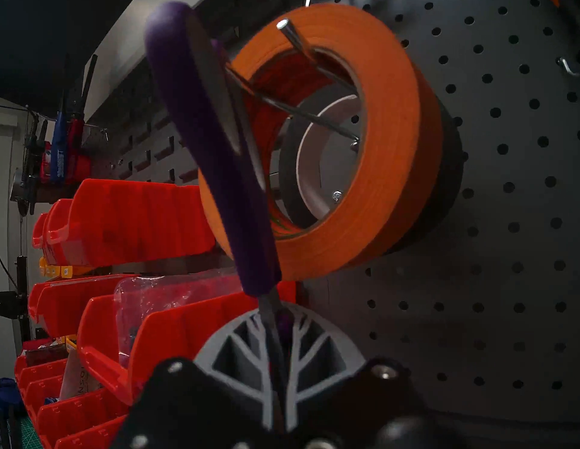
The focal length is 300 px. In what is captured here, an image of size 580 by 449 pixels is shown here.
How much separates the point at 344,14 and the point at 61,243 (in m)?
0.279

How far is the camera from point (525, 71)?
0.545 feet

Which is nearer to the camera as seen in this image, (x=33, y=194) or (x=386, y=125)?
(x=386, y=125)

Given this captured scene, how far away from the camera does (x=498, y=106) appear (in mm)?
178

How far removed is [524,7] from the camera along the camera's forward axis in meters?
0.161

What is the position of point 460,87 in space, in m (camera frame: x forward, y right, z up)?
(0.193, 0.120, 0.097)

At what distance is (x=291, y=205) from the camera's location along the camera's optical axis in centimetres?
19.5

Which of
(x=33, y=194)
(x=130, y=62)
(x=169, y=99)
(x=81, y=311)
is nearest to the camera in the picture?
(x=169, y=99)

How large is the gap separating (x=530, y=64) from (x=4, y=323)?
2768 millimetres

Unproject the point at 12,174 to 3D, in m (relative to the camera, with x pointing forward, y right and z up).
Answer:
(1.808, -2.047, 0.378)

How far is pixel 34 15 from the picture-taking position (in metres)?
0.493

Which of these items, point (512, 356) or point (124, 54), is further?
point (124, 54)

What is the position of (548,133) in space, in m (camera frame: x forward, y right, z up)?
(0.159, 0.161, 0.057)

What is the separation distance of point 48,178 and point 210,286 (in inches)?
22.95

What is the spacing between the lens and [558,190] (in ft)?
0.512

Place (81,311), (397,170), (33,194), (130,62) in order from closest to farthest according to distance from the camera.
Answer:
(397,170) → (81,311) → (33,194) → (130,62)

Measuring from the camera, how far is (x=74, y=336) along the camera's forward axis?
0.522 m

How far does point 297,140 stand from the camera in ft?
0.627

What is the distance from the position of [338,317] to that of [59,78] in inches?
40.55

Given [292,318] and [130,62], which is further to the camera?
[130,62]

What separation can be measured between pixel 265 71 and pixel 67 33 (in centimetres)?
80.6

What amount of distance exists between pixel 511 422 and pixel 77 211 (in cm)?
35.6

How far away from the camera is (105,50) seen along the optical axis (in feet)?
3.174
